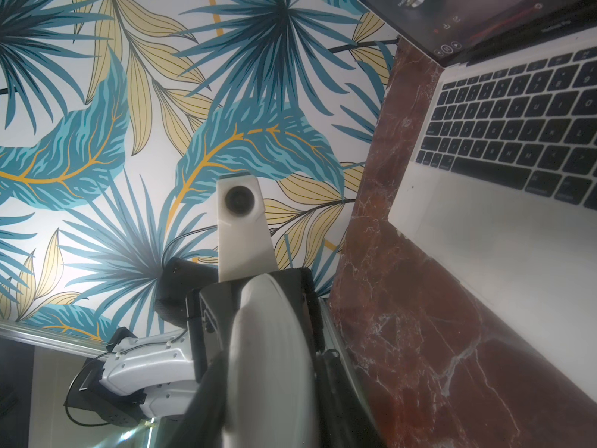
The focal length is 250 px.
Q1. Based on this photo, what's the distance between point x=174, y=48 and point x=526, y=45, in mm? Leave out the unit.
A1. 639

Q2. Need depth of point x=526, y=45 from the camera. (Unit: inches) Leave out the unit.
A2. 10.0

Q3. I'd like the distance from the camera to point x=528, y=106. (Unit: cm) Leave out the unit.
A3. 24.1

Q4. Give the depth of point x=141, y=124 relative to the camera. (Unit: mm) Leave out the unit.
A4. 584

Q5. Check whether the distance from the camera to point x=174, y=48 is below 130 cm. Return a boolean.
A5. True

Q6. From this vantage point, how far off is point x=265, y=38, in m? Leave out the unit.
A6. 0.592

